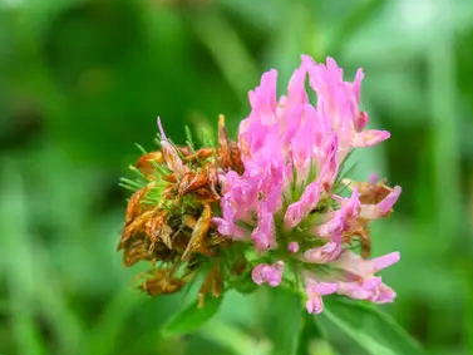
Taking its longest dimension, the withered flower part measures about 17 mm.
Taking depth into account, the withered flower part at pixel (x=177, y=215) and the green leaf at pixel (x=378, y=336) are 25 mm apart.
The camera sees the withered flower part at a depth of 136 mm.
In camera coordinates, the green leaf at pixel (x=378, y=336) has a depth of 146 mm.
